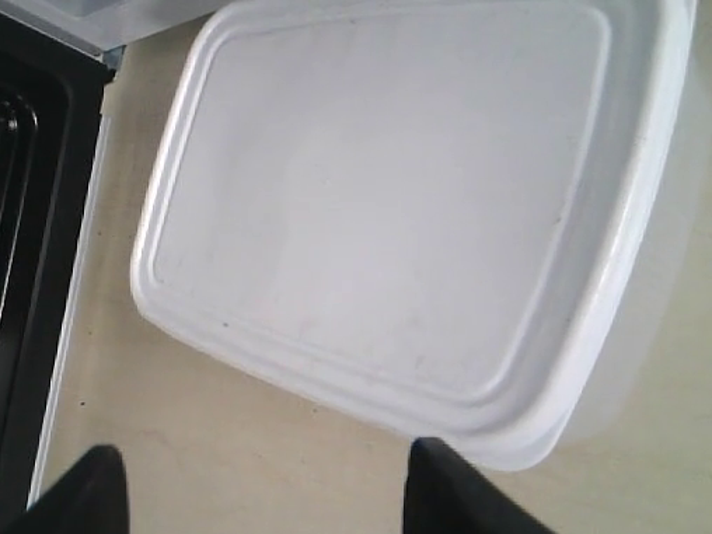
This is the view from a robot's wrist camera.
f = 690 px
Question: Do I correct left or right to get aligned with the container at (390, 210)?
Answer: right

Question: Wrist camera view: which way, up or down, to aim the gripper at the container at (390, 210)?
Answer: up

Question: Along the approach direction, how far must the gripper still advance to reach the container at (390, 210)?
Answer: 109 millimeters

